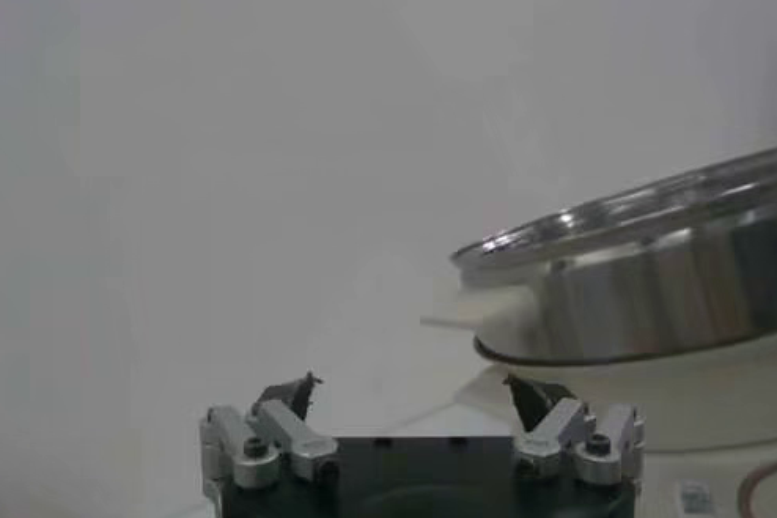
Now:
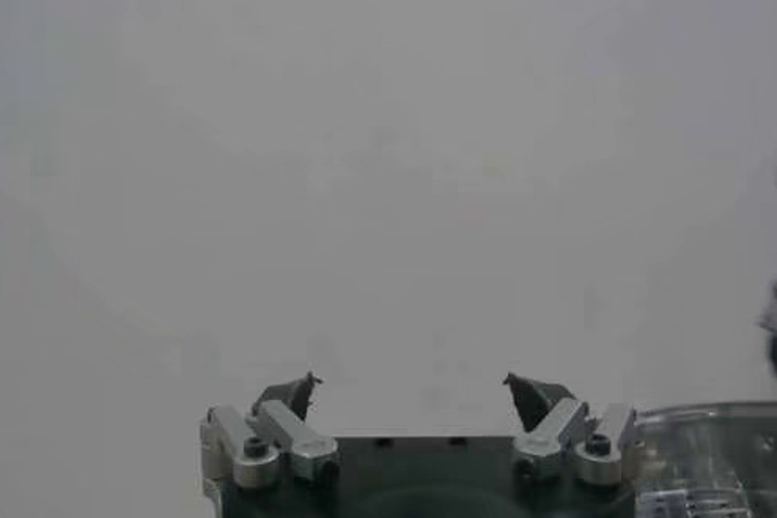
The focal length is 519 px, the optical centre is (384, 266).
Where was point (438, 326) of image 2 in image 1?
[415, 149]
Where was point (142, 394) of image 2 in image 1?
[120, 237]
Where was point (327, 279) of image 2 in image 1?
[298, 106]
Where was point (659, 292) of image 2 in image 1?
[633, 103]
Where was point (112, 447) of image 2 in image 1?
[99, 292]
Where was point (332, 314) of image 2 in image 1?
[307, 142]
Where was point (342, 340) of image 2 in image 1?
[319, 169]
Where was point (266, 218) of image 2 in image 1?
[225, 41]
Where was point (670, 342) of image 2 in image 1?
[643, 153]
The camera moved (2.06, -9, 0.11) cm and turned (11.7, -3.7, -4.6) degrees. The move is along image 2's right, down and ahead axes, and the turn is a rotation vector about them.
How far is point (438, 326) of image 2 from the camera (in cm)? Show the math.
Same point in image 1: (415, 149)
Lens distortion: small
Without the rotation = (415, 149) rotated by (-11.7, 3.7, 4.6) degrees = (453, 261)
Shift in y = 261 - 326 = -65 px
Pixels from centre = 261 - 266 = -5 px
Depth = (focal length × move down - pixels from centre × move ahead) / shift = (519 × (-9) - (-5) × 0.11) / (-65) = (-4671 - (-0.55)) / (-65) = -4670.45 / (-65) = 71.9 cm
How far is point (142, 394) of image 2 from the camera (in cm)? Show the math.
Same point in image 1: (120, 237)
Lens distortion: small
Without the rotation = (120, 237) rotated by (-11.7, 3.7, 4.6) degrees = (159, 323)
Shift in y = 323 - 394 = -71 px
Pixels from centre = 323 - 266 = 57 px
Depth = (focal length × move down - pixels from centre × move ahead) / shift = (519 × (-9) - 57 × 0.11) / (-71) = (-4671 - 6.27) / (-71) = -4677.27 / (-71) = 65.9 cm
